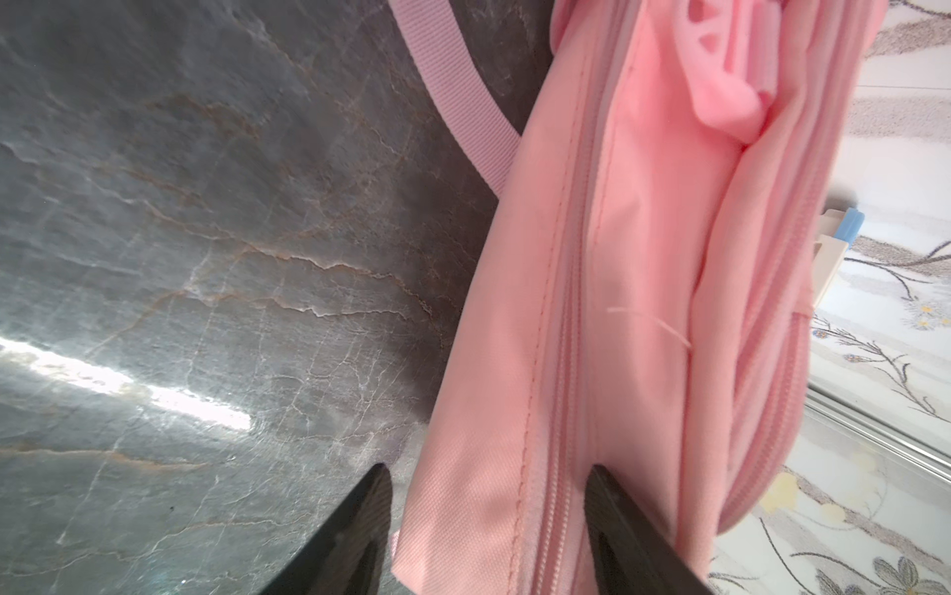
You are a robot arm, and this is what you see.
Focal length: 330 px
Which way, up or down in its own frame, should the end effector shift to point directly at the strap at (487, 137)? up
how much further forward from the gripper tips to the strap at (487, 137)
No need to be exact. 13 centimeters
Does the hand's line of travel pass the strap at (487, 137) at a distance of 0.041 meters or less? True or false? false
